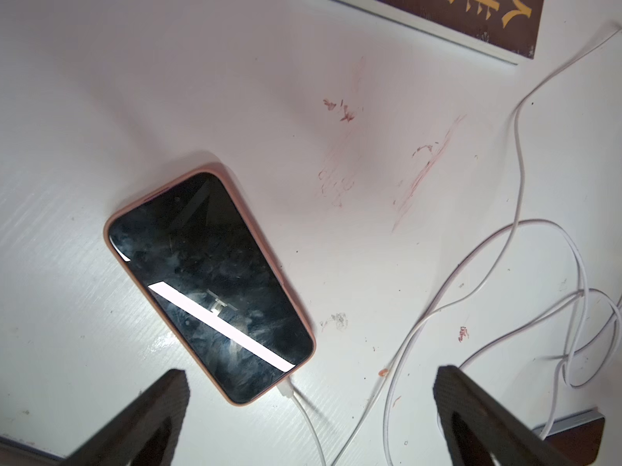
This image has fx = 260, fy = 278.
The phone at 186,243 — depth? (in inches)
6.4
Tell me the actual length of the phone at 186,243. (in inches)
5.9
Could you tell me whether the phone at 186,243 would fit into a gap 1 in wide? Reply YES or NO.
NO
